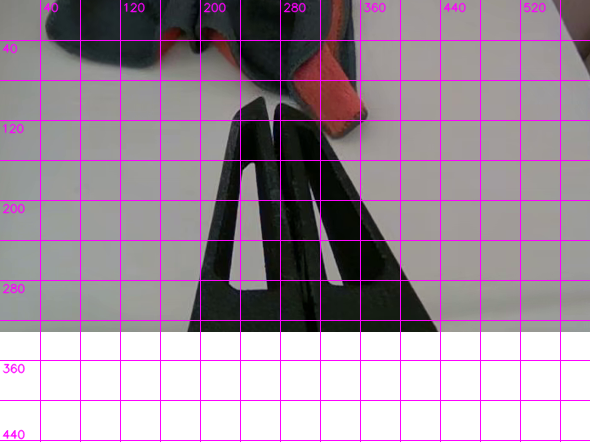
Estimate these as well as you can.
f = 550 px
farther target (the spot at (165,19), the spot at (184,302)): The spot at (165,19).
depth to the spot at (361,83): 32.9 centimeters.
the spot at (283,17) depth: 31.1 centimeters.
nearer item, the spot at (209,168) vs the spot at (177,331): The spot at (177,331).
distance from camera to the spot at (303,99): 30.3 centimeters.
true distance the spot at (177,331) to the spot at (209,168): 8.8 centimeters.
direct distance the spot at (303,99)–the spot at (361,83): 4.5 centimeters.
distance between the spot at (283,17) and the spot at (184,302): 16.5 centimeters.
